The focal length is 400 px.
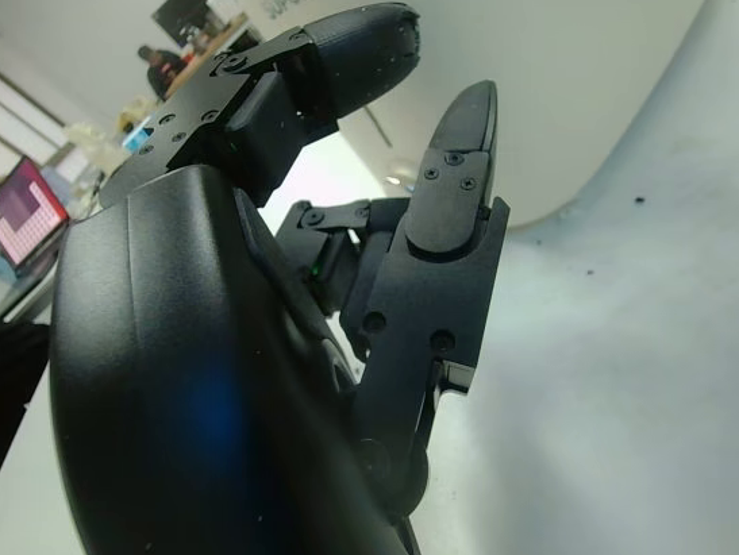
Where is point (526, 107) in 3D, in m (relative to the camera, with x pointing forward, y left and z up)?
(0.155, -0.061, 0.066)

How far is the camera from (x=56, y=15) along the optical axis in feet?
9.732

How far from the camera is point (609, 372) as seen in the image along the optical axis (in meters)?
0.134

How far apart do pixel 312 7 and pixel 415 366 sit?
0.453 ft

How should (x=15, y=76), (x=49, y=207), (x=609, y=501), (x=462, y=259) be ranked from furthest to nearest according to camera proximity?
(x=15, y=76) > (x=49, y=207) > (x=609, y=501) > (x=462, y=259)

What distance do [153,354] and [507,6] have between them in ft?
0.511

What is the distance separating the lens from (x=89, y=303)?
0.197 ft

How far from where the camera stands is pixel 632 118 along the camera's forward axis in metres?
0.170

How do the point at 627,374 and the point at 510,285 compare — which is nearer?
the point at 627,374

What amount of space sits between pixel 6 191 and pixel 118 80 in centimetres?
253.1

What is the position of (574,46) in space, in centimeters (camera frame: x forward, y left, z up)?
(15.2, -7.8, 8.8)

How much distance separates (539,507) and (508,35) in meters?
0.158

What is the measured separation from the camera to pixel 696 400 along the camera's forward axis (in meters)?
0.115

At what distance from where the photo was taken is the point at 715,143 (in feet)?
0.505

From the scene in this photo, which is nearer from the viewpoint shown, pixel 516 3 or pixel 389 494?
pixel 389 494

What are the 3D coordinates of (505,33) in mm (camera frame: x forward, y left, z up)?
(143, -49, 87)

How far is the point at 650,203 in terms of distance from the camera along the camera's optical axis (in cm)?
15.7

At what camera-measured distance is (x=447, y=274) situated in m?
0.080

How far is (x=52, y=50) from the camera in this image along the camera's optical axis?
3127 mm

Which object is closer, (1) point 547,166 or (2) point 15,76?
(1) point 547,166

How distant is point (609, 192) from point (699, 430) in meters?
0.099

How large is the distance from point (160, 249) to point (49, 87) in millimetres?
4513

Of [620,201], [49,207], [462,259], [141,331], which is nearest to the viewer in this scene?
[141,331]
